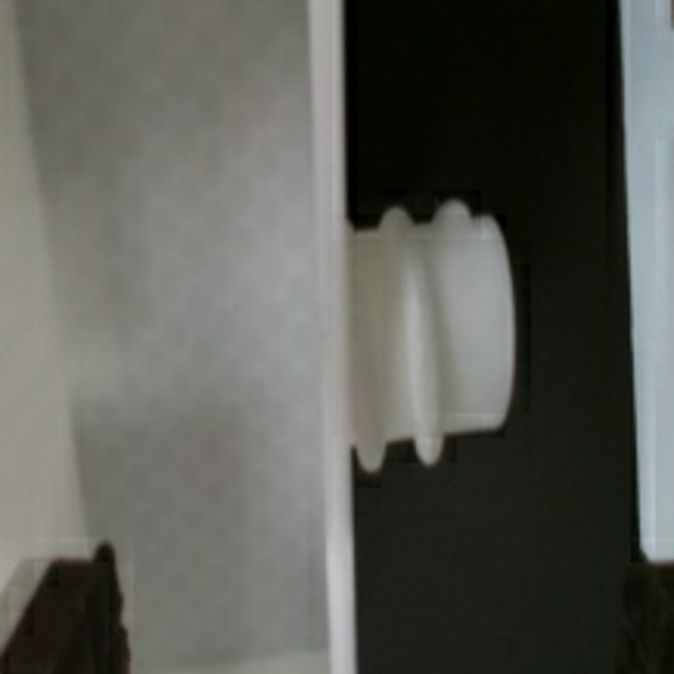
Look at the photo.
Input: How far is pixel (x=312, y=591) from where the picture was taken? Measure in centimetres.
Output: 12.9 centimetres.
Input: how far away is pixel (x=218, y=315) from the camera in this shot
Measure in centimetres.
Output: 11.3 centimetres.
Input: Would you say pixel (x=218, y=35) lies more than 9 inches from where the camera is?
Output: No.
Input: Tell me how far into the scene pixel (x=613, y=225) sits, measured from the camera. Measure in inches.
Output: 4.5 inches.
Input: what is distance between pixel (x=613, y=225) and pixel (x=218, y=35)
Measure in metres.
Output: 0.091 metres.
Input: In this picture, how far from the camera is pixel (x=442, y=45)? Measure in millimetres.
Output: 104 millimetres.
